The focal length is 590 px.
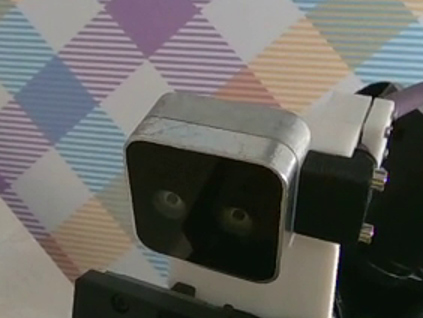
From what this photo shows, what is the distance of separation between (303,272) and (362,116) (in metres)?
0.045

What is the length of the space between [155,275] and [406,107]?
0.638 meters

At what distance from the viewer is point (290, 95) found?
0.758 meters

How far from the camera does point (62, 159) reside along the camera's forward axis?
0.795 metres

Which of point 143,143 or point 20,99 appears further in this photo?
point 20,99

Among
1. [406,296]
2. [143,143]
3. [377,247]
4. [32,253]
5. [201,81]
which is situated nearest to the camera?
[143,143]

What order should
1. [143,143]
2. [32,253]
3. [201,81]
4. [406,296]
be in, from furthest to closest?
[201,81] > [32,253] > [406,296] > [143,143]

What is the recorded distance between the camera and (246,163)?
138mm

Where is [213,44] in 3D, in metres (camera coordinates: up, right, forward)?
(0.143, 0.000, 0.757)

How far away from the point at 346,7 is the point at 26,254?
484mm

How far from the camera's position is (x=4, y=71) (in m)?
0.787

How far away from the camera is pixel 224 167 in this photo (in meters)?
0.141

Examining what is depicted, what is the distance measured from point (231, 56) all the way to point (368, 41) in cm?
16.0

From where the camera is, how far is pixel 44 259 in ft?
2.372

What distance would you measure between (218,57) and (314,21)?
12.0cm

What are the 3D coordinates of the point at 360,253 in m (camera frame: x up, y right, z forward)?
(-0.035, 0.055, 0.231)

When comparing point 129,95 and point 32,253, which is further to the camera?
point 129,95

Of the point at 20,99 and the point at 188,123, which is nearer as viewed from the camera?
the point at 188,123

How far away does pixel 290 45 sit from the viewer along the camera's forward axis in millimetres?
749

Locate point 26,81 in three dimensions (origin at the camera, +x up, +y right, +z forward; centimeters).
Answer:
(10.7, -25.4, 78.6)

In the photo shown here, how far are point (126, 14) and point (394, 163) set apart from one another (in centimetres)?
59.6

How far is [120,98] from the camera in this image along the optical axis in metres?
0.777

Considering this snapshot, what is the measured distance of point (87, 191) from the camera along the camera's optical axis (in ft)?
2.618
